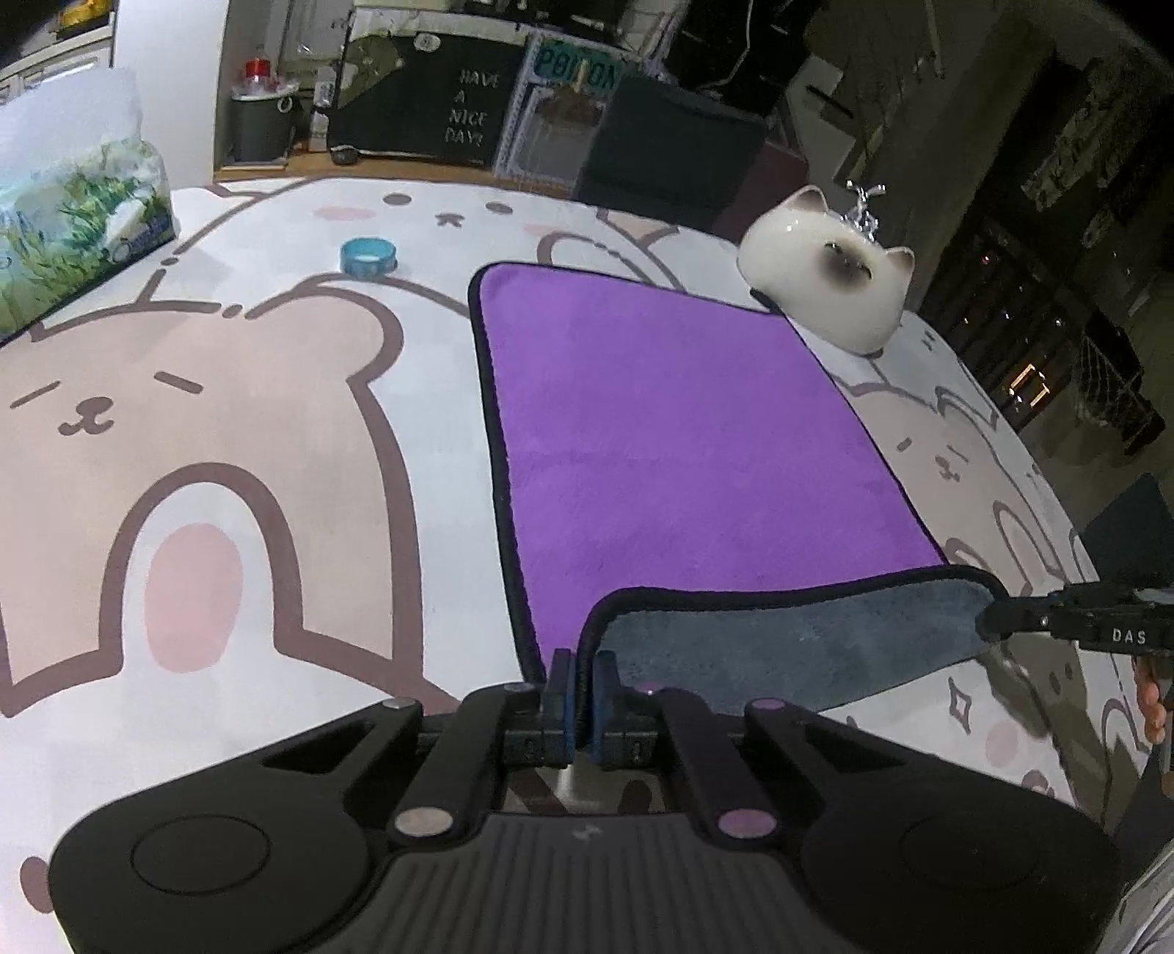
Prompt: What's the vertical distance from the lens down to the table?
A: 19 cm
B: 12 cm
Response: A: 19 cm

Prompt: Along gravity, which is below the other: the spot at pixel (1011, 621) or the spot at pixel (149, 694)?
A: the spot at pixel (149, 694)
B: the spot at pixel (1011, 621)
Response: A: the spot at pixel (149, 694)

